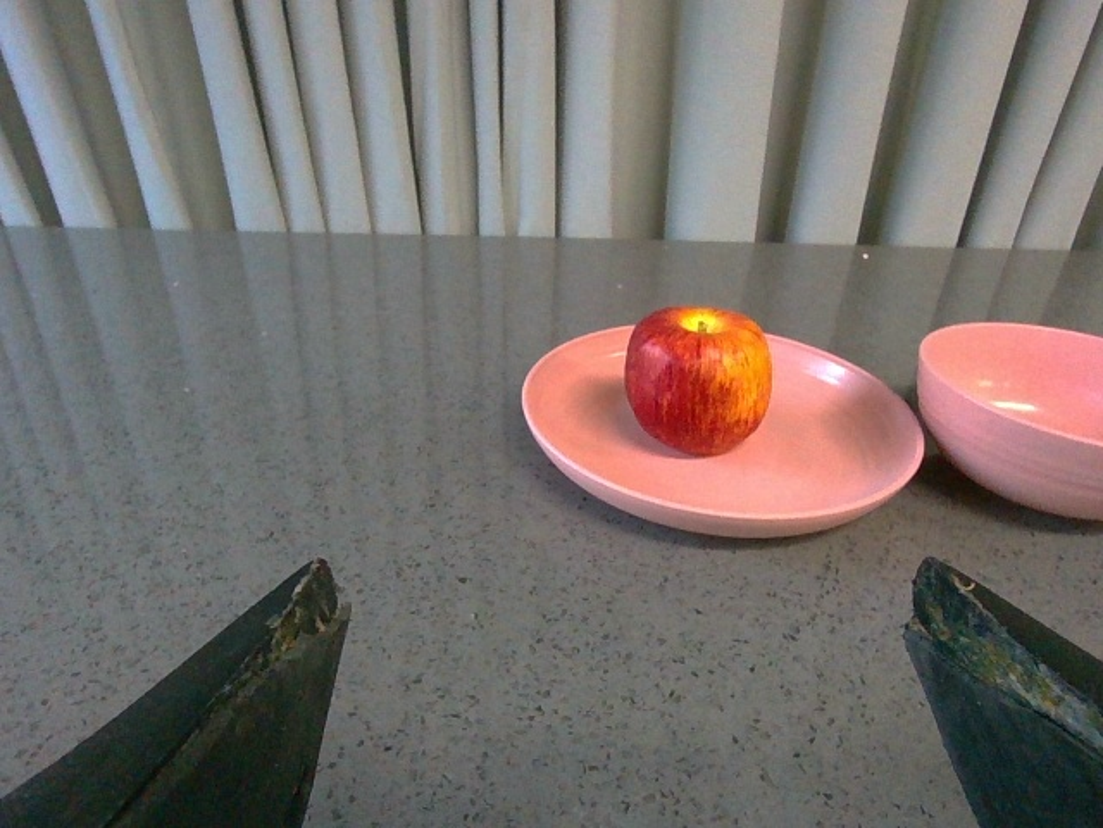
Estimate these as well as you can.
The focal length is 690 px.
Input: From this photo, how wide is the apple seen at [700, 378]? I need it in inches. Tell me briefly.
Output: Edge to edge, the apple seen at [700, 378] spans 2.7 in.
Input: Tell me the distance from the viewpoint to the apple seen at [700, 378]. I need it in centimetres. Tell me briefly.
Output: Looking through the camera, the apple seen at [700, 378] is about 30.9 cm away.
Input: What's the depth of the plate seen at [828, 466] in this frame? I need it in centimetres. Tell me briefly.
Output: The estimated depth of the plate seen at [828, 466] from the camera is 33.3 cm.
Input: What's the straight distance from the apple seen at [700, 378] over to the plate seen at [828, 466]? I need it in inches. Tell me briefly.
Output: The apple seen at [700, 378] and the plate seen at [828, 466] are 3.2 in apart.
